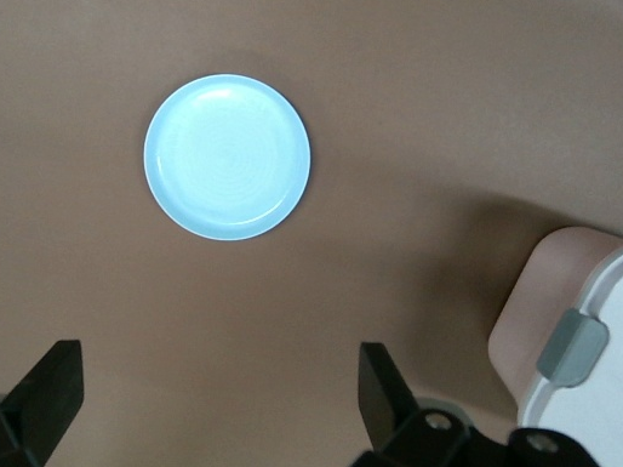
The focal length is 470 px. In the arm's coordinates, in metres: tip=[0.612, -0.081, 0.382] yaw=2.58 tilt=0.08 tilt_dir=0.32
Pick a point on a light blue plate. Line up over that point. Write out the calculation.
Light blue plate: pixel (226, 148)
Spot straight below the gripper: (258, 194)
Offset right in the image ≈ -0.036 m
Offset up in the image ≈ 0.053 m
Image right, in the arm's axes = (cos(yaw), sin(yaw)) = (cos(2.58), sin(2.58)) = (-0.846, 0.533)
Image up, in the arm's axes = (-sin(yaw), cos(yaw)) = (-0.533, -0.846)
Move = offset right * image right + offset up * image up = -0.036 * (-0.846, 0.533) + 0.053 * (-0.533, -0.846) = (0.002, -0.064) m
Target = tip + move = (0.612, -0.081) + (0.002, -0.064) = (0.614, -0.145) m
Length of the move = sqrt(0.002^2 + (-0.064)^2) = 0.064 m
Lined up before the move (within 0.02 m)? 0.064 >= 0.02, so no
